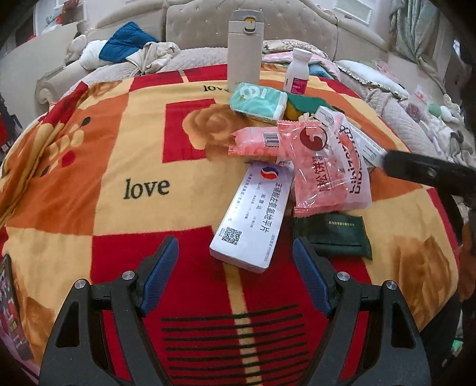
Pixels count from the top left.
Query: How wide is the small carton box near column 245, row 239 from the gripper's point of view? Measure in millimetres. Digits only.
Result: 45
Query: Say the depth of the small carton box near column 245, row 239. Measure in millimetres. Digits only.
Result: 134
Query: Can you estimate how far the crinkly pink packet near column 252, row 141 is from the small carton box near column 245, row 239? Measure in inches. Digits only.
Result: 3.5
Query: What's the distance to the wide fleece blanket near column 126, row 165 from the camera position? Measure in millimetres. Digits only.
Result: 197
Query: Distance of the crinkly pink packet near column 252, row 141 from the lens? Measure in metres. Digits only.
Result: 0.167
